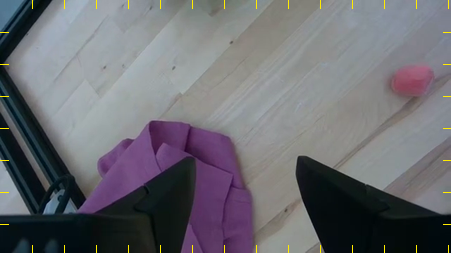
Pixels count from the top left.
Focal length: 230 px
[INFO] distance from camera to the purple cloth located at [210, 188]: 24.8 centimetres
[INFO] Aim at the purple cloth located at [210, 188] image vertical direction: down
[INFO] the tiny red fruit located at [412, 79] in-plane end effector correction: right: 16.2 centimetres / up: 2.7 centimetres
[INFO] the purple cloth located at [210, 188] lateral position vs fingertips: left: 2.9 centimetres
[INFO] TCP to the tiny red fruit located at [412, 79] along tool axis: 11.8 centimetres
